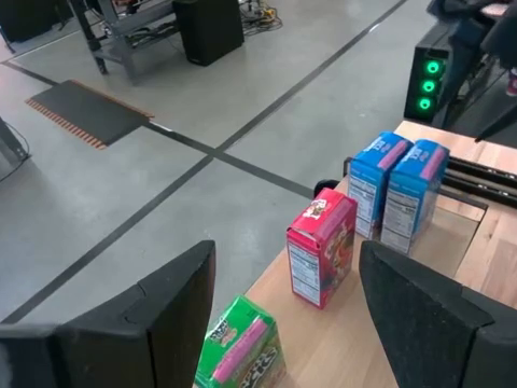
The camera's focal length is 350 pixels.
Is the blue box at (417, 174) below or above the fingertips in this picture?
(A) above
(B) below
(A)
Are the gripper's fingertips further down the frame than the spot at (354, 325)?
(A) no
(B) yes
(A)
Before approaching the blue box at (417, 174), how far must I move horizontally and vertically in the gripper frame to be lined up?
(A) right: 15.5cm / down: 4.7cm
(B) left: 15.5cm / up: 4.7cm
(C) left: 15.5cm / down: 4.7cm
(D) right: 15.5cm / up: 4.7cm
(A)
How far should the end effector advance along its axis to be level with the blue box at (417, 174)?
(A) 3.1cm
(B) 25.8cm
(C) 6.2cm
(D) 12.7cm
(B)
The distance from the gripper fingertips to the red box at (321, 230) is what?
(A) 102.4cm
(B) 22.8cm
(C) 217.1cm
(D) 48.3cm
(B)
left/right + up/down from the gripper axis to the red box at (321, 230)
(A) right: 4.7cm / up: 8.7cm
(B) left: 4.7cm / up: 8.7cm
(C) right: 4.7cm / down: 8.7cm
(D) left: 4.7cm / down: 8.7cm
(C)
